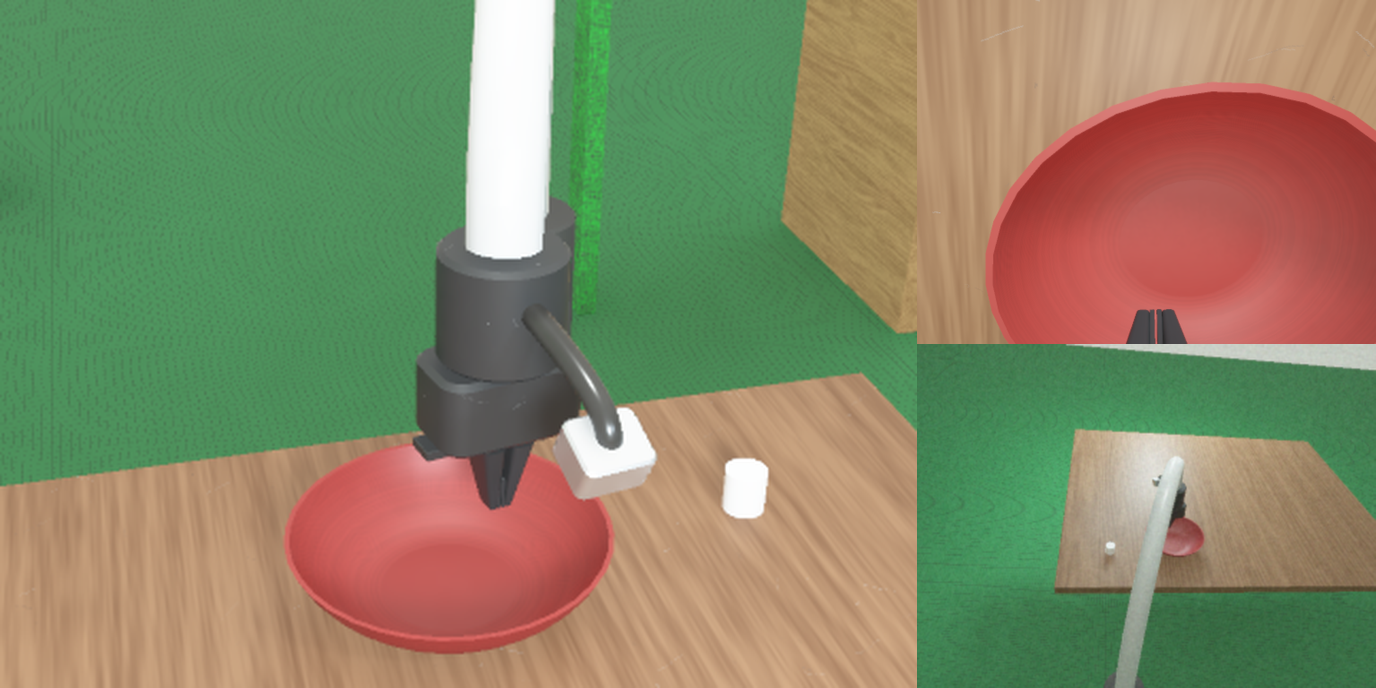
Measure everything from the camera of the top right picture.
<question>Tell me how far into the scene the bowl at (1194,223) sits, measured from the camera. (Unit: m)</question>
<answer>That's 0.17 m.</answer>
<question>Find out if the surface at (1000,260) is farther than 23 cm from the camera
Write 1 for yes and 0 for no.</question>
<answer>0</answer>
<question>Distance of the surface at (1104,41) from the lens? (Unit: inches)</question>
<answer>Close to 5 in.</answer>
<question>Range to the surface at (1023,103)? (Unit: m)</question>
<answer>0.15 m, roughly.</answer>
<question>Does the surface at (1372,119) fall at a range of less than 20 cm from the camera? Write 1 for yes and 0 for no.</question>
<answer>1</answer>
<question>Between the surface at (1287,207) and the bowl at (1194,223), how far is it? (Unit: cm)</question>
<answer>It comes to 5 cm.</answer>
